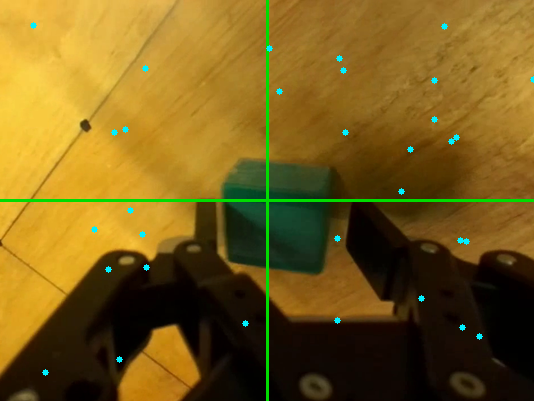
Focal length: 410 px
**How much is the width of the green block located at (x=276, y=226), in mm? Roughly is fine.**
40 millimeters

